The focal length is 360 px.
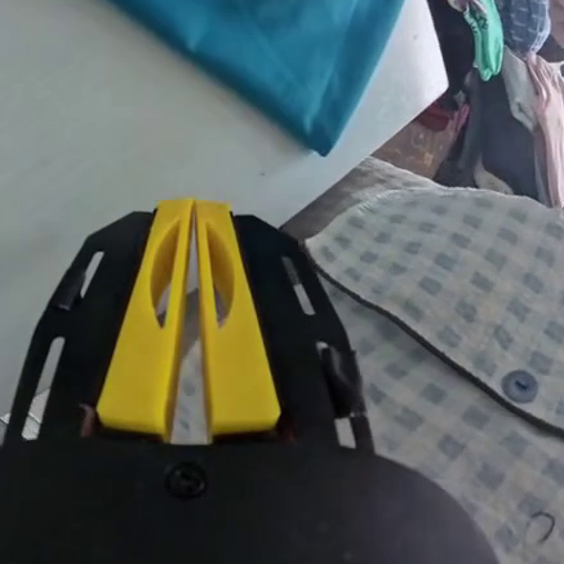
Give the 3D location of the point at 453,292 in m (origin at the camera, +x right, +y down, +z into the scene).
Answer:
(0.109, 0.010, 0.223)

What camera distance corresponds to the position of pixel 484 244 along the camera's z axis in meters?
0.23

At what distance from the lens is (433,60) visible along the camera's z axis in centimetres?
34.2

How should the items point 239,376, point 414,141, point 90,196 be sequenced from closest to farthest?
1. point 239,376
2. point 90,196
3. point 414,141

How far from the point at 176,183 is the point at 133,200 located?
0.03 meters

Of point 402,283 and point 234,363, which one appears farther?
point 402,283

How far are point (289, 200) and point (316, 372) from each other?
22.4 cm

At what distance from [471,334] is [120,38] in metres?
0.27

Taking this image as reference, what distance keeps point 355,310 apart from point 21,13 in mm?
280

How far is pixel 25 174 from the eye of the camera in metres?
0.16

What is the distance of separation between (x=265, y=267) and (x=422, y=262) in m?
0.18

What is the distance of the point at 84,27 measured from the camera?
0.15 metres

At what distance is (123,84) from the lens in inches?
6.90

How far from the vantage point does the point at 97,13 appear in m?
0.15

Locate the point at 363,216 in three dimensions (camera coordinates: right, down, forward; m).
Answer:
(0.069, -0.052, 0.299)

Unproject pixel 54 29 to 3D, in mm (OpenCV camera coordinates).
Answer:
(-121, -136, 138)

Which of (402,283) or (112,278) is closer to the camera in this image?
(112,278)

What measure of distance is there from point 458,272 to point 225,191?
16.7 centimetres

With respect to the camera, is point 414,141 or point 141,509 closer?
point 141,509

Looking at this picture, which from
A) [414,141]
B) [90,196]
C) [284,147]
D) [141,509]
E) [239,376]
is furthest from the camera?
[414,141]

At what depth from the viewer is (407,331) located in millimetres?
225

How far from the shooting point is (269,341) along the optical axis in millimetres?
81

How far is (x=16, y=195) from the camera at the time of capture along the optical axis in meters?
0.16
